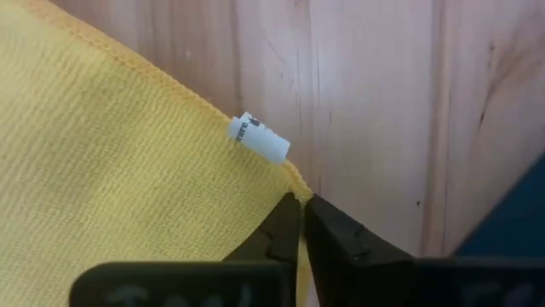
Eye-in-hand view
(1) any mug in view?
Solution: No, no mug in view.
(2) Give the depth of point (6, 126) relative to the camera. [cm]
Solution: about 8.9 centimeters
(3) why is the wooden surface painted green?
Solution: It isn't green, it's a light natural wood colour.
(4) Point (454, 180) and the white tag at (260, 138): which is further from the camera?
Solution: point (454, 180)
(5) What's the distance between point (132, 140) and point (385, 136) in cm?
Solution: about 9.6 centimeters
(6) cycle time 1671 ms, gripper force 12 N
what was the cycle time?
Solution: The cycle time was 1671 ms.
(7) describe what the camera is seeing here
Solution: A black gripper is at the edge of a yellow cloth with a small white tag, lying on a light wooden surface with something dark blue at the right.
(8) How far does point (473, 181) sit from the white tag at (260, 138) in cm?
Solution: about 9.7 centimeters
